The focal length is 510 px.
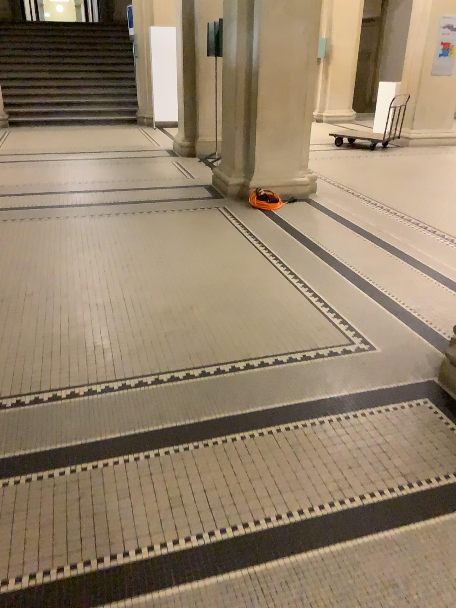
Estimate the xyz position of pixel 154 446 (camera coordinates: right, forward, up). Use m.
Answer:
(-0.30, 2.07, -0.61)

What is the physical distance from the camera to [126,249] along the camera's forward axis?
13.8 feet

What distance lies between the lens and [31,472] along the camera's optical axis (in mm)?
1912

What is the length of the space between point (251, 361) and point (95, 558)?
1306 mm

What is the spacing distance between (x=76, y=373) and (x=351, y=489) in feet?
4.72

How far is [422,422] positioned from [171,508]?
1.15 meters

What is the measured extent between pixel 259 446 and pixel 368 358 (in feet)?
3.06

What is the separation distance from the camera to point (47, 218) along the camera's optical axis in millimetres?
4930

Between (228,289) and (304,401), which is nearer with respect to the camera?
(304,401)

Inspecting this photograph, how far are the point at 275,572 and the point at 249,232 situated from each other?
3394 mm

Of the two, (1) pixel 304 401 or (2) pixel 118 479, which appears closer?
(2) pixel 118 479

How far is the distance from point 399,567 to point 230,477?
65 cm

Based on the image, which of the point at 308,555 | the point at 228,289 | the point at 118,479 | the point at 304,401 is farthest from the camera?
the point at 228,289

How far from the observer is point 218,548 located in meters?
1.64

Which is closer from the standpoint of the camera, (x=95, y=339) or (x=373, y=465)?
(x=373, y=465)

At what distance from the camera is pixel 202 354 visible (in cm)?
274

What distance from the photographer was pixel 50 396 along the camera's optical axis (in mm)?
2365

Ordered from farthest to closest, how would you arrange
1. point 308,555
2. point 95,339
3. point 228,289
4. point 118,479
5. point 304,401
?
point 228,289 > point 95,339 > point 304,401 > point 118,479 > point 308,555

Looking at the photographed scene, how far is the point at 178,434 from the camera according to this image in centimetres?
213

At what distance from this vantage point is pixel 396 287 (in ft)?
11.6

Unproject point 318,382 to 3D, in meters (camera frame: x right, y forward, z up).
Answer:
(0.45, 2.51, -0.42)

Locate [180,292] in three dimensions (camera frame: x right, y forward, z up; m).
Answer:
(-0.32, 3.45, 0.04)

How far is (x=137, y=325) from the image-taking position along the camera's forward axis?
302 centimetres
